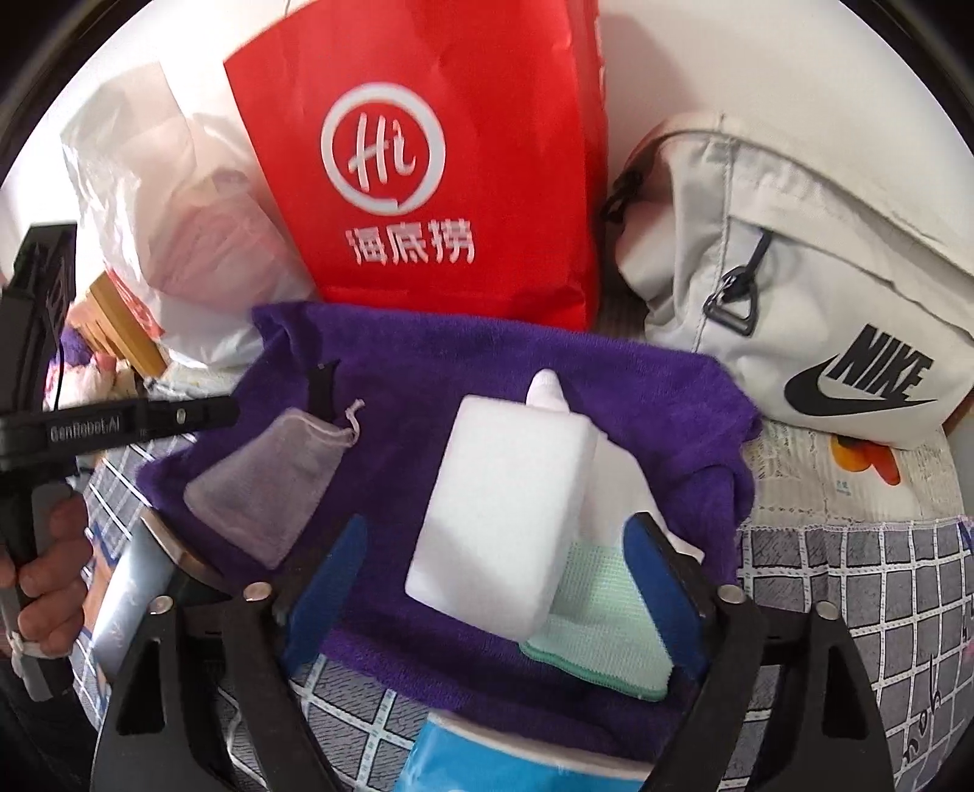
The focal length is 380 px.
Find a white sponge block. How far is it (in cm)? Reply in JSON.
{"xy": [506, 512], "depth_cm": 12.1}
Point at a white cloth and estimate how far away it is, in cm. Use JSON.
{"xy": [615, 482], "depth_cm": 15.6}
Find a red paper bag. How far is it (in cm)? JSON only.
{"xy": [437, 183], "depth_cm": 17.9}
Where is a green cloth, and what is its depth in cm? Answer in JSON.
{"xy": [603, 616], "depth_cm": 12.7}
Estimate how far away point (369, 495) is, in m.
0.21
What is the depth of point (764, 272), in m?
0.15
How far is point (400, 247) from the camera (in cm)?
22.2
